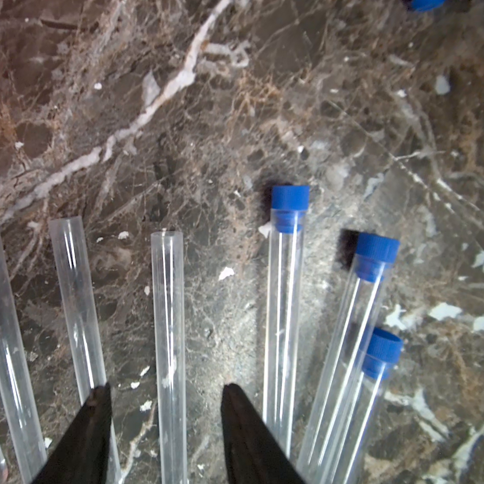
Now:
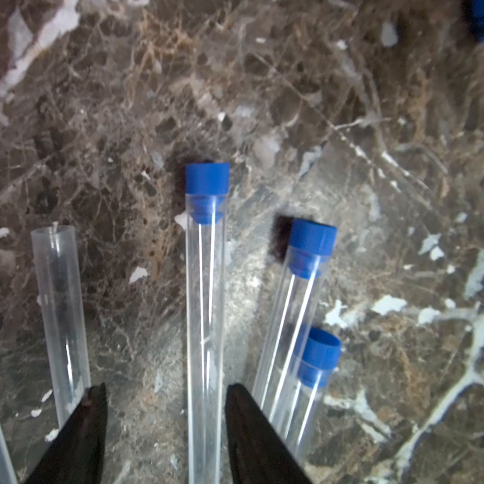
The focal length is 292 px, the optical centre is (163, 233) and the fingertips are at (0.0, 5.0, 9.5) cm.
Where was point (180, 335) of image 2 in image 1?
[257, 326]
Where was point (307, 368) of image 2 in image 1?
[372, 360]
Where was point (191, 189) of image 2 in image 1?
[277, 205]
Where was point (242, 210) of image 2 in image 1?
[314, 223]
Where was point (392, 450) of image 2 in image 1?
[449, 450]
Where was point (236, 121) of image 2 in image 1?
[312, 152]
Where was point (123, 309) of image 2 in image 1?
[212, 302]
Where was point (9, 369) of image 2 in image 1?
[117, 346]
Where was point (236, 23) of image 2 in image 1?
[314, 78]
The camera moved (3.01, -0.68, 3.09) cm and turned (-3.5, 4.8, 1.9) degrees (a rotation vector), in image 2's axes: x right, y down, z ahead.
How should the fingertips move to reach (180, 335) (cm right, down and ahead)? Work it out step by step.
Match in image 1: (257, 326)
Lens distortion: small
Without the rotation = (257, 326) rotated by (3.5, -4.8, -1.9) degrees = (232, 302)
Disparity in x = 232 − 180 = 52 px
Pixels from centre = 232 − 163 = 69 px
Depth = (focal length × move right − pixels from centre × move ahead) ÷ disparity = (292 × 3.01 − 69 × 3.09) ÷ 52 = (878.92 − 213.21) ÷ 52 = 665.71 ÷ 52 = 12.8 cm
Right of the camera ≈ 0.8 cm
Down from the camera ≈ 4.2 cm
Offset = (right, down, depth) − fingertips = (0.8, 4.2, 12.8) − (0.0, 5.0, 9.5) = (0.8, -0.8, 3.3) cm
Would closing now pinch that exact spot? no
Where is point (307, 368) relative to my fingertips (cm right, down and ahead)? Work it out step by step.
Match in image 1: (372, 360)
Lens distortion: small
Without the rotation = (372, 360) rotated by (3.5, -4.8, -1.9) degrees = (336, 327)
Disparity in y = 327 − 368 = -41 px
Pixels from centre = 327 − 233 = 94 px
Depth = (focal length × move down − pixels from centre × move ahead) ÷ disparity = (292 × (-0.68) − 94 × 3.09) ÷ (-41) = (-198.56 − 290.46) ÷ (-41) = -489.02 ÷ (-41) = 11.9 cm
Right of the camera ≈ 5.9 cm
Down from the camera ≈ 5.2 cm
Offset = (right, down, depth) − fingertips = (5.9, 5.2, 11.9) − (0.0, 5.0, 9.5) = (5.9, 0.2, 2.4) cm
Would closing now pinch that exact spot? no
